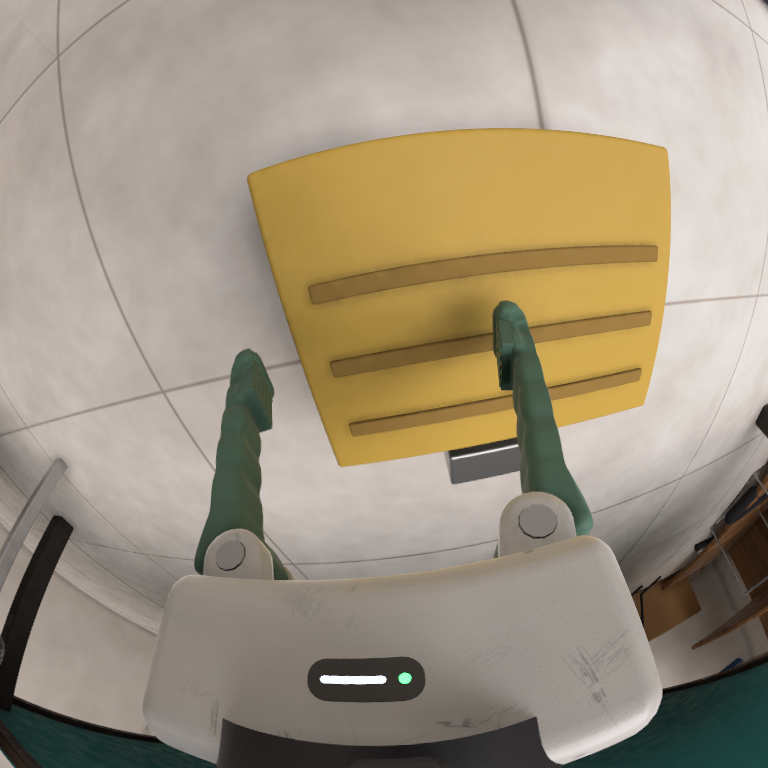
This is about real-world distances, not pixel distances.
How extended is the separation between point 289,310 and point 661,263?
263mm

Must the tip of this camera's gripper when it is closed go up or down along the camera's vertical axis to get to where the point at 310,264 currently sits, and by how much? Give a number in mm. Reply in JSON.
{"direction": "up", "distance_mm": 48}

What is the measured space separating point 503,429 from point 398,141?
0.682 ft

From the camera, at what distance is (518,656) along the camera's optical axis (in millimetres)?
36

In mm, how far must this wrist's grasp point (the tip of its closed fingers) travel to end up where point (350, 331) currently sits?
30

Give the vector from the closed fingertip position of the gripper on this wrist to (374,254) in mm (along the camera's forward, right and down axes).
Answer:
(-3, -1, -53)

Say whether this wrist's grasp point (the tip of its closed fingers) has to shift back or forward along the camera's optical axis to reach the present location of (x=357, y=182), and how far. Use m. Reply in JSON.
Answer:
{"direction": "back", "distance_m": 0.024}

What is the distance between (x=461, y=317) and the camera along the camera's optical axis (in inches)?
7.62

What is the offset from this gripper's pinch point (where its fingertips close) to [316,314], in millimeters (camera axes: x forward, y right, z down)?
(15, -36, -22)

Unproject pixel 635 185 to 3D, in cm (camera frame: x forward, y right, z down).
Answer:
(14.3, 16.4, -12.9)

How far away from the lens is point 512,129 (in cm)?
13.5

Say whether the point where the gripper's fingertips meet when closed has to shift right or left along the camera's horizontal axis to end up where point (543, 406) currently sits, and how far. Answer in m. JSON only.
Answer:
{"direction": "right", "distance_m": 0.056}

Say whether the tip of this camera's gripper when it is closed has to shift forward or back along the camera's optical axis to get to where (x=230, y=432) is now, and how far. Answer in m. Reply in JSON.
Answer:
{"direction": "back", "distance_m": 0.055}

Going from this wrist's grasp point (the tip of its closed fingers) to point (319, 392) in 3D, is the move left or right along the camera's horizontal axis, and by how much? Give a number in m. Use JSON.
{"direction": "left", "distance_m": 0.040}

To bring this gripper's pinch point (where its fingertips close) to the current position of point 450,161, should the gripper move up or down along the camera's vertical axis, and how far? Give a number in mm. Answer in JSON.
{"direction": "up", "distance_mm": 100}

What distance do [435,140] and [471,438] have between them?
0.667 feet

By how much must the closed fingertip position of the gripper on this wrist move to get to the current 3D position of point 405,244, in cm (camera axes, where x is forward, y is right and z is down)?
(-0.5, 1.6, -5.8)

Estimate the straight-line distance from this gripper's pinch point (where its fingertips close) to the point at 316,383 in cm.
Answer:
6.0

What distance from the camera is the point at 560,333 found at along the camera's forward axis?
195mm

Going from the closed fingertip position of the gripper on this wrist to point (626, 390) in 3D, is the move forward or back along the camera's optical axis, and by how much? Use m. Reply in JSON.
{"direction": "forward", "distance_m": 0.050}
